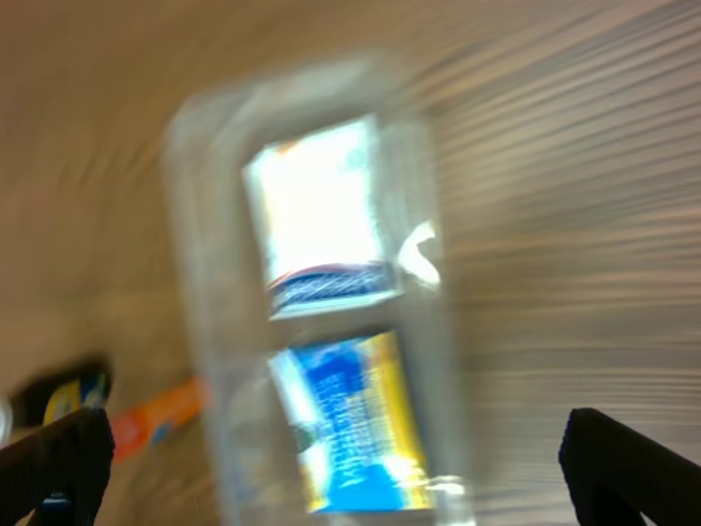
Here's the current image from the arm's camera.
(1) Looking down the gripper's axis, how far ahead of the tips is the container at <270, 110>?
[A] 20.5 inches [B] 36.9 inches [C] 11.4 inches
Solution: [C]
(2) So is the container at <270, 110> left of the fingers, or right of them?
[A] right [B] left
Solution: [B]
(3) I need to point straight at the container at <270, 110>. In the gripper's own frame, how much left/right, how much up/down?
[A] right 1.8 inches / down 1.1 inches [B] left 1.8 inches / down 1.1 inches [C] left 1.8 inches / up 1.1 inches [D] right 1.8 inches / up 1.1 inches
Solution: [C]
